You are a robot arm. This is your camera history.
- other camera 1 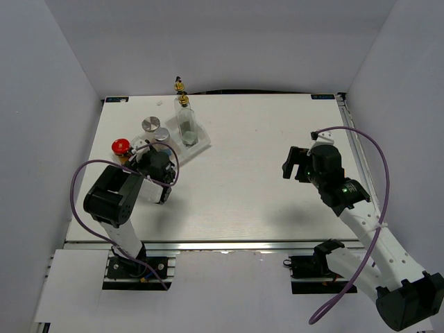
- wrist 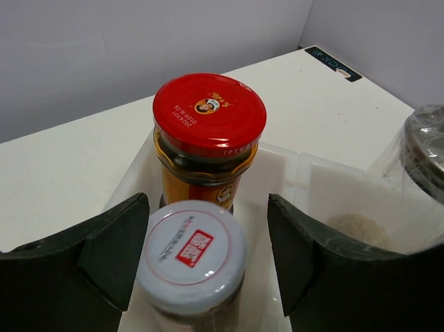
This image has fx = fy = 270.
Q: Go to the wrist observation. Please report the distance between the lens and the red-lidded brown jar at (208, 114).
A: 5.7 in
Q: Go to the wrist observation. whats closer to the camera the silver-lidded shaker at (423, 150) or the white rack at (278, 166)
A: The silver-lidded shaker
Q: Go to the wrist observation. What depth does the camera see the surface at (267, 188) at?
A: 9.1 in
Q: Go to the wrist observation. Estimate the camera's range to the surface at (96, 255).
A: 3.4 in
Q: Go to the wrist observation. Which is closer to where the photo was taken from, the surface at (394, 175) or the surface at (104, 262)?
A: The surface at (104, 262)
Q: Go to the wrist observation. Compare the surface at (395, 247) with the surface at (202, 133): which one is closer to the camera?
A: The surface at (202, 133)
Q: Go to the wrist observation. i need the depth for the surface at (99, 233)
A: 3.5 in
